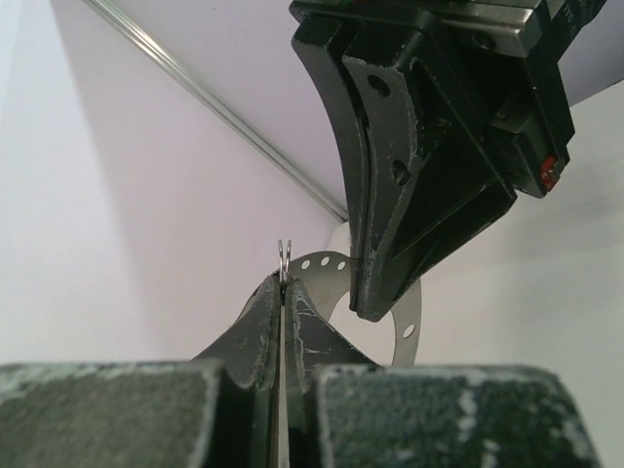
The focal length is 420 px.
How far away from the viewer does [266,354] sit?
0.268 feet

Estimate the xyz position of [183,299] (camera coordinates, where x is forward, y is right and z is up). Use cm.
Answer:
(81.3, -25.4, -13.0)

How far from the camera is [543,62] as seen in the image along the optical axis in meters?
0.123

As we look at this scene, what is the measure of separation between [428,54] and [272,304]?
78 mm

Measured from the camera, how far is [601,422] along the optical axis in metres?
0.395

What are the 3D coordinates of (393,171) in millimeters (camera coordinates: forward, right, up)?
(146, 28, 22)

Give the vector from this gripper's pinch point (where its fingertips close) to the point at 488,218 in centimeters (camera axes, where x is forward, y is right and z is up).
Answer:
(3.2, 8.5, 2.5)

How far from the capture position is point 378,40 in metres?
0.115

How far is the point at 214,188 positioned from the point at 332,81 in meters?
0.840

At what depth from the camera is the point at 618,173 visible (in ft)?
1.836

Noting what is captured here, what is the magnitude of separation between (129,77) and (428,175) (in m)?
0.930

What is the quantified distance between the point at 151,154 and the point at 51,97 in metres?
0.211

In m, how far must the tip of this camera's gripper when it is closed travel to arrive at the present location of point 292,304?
0.035

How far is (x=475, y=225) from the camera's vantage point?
0.183 m

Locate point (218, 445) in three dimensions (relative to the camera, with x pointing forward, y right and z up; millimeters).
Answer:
(36, -8, -18)

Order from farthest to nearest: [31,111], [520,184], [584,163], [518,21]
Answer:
[31,111] → [584,163] → [520,184] → [518,21]

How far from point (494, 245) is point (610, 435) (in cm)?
30.7

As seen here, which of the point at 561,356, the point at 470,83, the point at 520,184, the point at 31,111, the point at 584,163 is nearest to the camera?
the point at 470,83

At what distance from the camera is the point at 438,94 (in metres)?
0.122

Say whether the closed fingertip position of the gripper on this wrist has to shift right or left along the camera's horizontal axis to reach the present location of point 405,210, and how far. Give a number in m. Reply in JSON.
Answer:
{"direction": "right", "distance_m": 0.043}

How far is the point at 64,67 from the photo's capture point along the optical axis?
0.818 m

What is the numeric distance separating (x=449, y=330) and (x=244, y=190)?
0.585 metres

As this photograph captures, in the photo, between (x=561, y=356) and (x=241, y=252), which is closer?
(x=561, y=356)

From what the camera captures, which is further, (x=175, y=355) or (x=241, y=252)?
(x=241, y=252)

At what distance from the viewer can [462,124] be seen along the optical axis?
0.439 feet

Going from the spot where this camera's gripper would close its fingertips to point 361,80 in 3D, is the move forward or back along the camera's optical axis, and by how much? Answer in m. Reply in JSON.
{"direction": "back", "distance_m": 0.023}

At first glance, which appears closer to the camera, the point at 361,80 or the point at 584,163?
the point at 361,80
